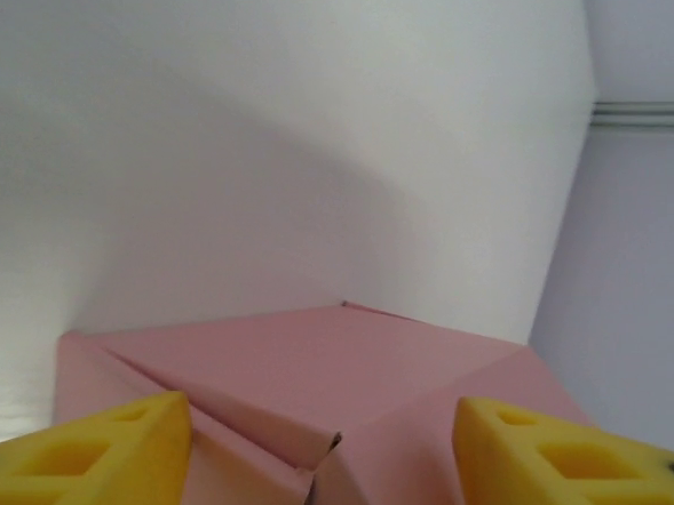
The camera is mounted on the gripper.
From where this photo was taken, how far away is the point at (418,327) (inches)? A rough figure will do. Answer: 8
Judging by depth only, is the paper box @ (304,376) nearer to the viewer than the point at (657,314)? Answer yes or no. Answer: Yes
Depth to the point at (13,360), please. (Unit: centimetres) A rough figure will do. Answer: 12
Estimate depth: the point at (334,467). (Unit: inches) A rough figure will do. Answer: 3
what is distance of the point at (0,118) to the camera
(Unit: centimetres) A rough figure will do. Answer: 11
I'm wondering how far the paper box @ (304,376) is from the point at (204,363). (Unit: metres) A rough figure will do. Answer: 0.03
